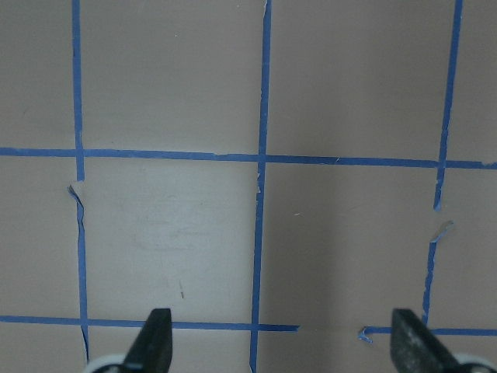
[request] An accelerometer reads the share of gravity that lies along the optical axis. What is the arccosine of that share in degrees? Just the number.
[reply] 8
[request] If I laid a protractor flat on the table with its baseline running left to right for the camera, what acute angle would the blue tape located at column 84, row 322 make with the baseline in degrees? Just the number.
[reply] 88
